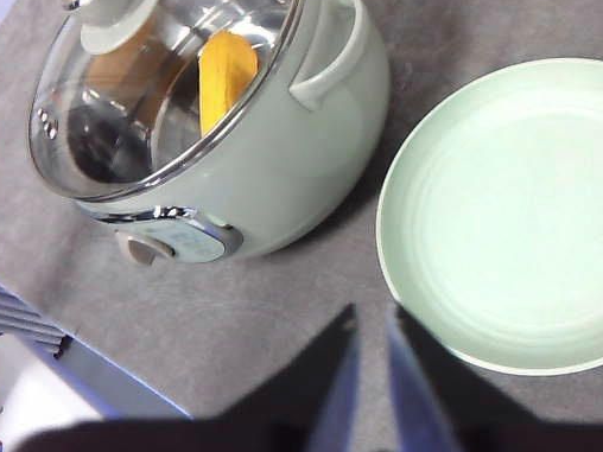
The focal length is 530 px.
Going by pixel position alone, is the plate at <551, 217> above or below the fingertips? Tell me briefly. The plate at <551, 217> appears above the fingertips in the photo.
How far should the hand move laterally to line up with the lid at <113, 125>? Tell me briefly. Roughly 199 millimeters left for the lid at <113, 125>.
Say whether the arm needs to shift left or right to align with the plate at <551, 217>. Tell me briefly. Right.
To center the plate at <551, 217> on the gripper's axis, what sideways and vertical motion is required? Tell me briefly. You'd move 110 millimeters right and 50 millimeters down.
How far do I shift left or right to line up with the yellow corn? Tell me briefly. Maybe 109 millimeters left.
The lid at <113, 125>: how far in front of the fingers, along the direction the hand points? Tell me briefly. Something like 292 millimeters.
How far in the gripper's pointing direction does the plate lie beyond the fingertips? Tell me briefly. About 193 millimeters.
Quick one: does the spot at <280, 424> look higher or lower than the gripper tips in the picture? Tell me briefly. In the picture, the spot at <280, 424> appears lower than the gripper tips.
